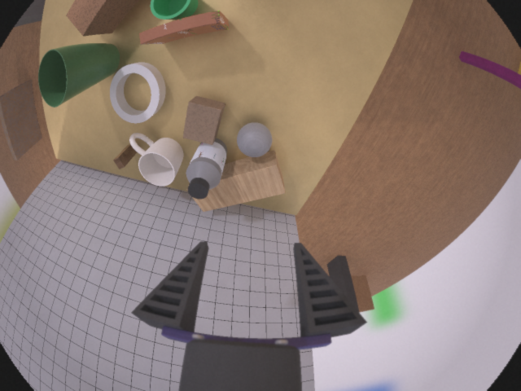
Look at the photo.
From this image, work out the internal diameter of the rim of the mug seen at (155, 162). 0.070 m.
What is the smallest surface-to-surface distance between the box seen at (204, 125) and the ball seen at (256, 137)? 0.034 m.
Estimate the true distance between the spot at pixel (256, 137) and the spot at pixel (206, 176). 0.092 m.
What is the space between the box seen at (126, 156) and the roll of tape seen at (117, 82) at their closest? 0.058 m.
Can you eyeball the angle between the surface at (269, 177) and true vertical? 90 degrees.
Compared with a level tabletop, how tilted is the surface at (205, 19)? 0 degrees.
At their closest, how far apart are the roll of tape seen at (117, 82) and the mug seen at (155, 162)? 0.018 m.
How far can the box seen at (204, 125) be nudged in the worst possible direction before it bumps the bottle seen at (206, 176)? 0.006 m.
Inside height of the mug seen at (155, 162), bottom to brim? 0.052 m.
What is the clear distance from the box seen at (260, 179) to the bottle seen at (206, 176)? 0.007 m.
